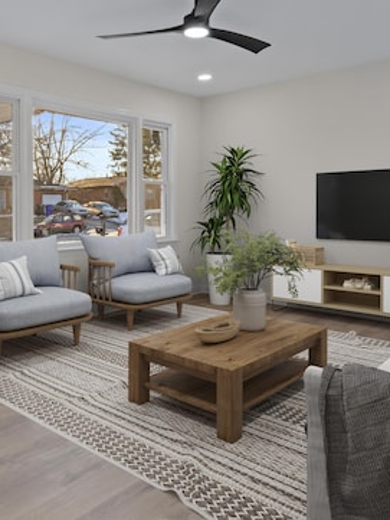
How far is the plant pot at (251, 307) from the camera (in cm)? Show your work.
Edges: (249, 289), (249, 331)
Real size ≈ 26.4 cm
Apparent size = 331 - 289 = 42 px
Focal length ≈ 480 px
Depth = focal length * real size / apparent size = 480 * 26.4 / 42 = 301.7 cm
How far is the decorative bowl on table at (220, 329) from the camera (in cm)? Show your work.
Edges: (196, 336), (239, 326)
Real size ≈ 25.6 cm
Apparent size = sqrt((239 - 196)^2 + (336 - 326)^2) = 44 px
Depth = focal length * real size / apparent size = 480 * 25.6 / 44 = 279.3 cm
